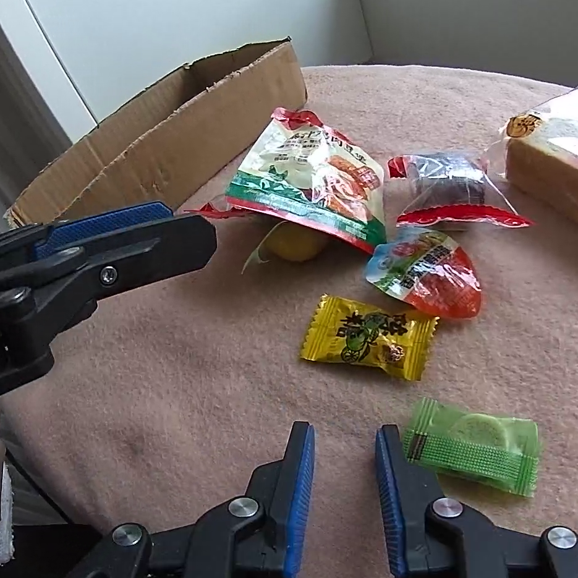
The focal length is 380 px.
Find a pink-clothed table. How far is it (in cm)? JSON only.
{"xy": [155, 381], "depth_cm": 16.0}
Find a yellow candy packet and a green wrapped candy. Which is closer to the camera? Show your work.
Yellow candy packet: pixel (368, 337), depth ≈ 13.8 cm
Green wrapped candy: pixel (470, 452), depth ≈ 11.1 cm
Compare the depths: 11.1 < 13.8
Closer to the camera: green wrapped candy
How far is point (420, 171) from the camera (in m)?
0.146
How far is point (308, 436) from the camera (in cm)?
10.9
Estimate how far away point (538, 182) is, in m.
0.161
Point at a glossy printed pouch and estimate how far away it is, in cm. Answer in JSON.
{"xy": [316, 180], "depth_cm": 16.8}
